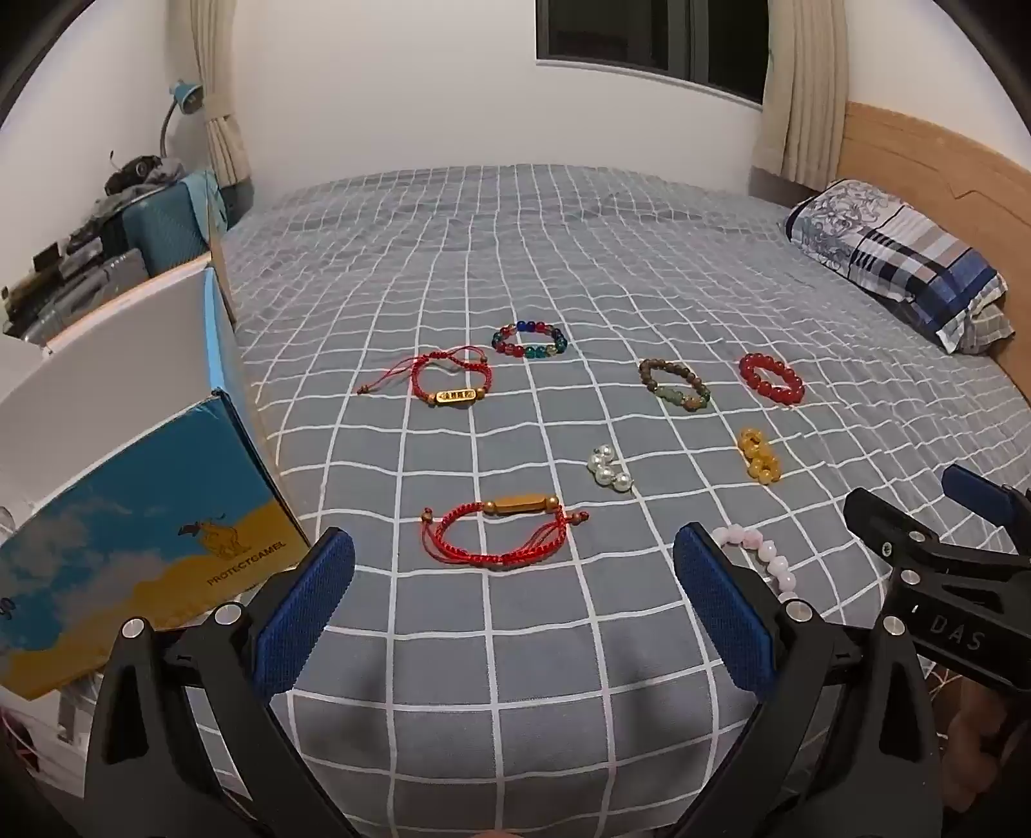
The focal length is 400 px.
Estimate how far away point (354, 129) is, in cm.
89.1
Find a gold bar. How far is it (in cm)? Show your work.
Position in the image: (449, 397)
Endpoints: (435, 398), (475, 395)
Apparent size = √((475 - 435)² + (398 - 395)²) = 40 px
Real size ≈ 3.0 cm
Depth = focal length · real size / apparent size = 400 · 3.0 / 40 = 30.0 cm
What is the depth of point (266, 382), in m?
0.31
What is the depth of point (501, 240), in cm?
67.0
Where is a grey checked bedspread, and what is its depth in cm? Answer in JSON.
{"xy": [564, 697], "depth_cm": 14.1}
